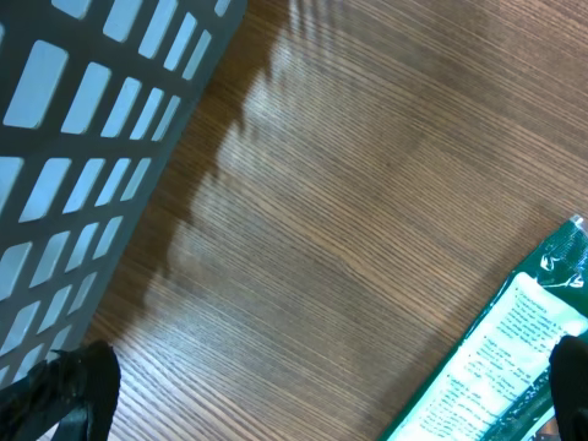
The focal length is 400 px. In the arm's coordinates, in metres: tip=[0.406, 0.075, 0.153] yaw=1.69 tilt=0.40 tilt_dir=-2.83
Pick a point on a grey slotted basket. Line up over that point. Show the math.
Grey slotted basket: pixel (80, 72)
Going straight down, the gripper lands at: (363, 256)
Error right in the image ≈ -0.097 m
Error up in the image ≈ 0.082 m
Image right, in the arm's axes = (cos(yaw), sin(yaw)) = (cos(1.69), sin(1.69)) = (-0.119, 0.993)
Image up, in the arm's axes = (-sin(yaw), cos(yaw)) = (-0.993, -0.119)
Move = error right × image right + error up × image up = -0.097 × (-0.119, 0.993) + 0.082 × (-0.993, -0.119) = (-0.070, -0.106) m
New position = tip + move = (0.406, 0.075) + (-0.070, -0.106) = (0.336, -0.031) m
Distance to move = √((-0.070)² + (-0.106)²) = 0.127 m
Already lined up (within 0.02 m)? 0.127 ≥ 0.02, so no
